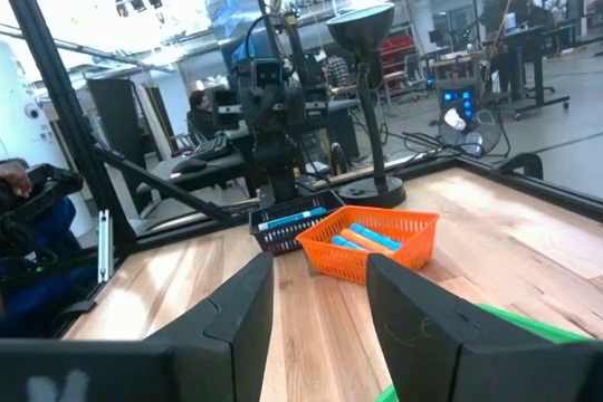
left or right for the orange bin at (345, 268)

right

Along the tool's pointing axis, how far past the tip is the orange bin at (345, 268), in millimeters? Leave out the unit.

293

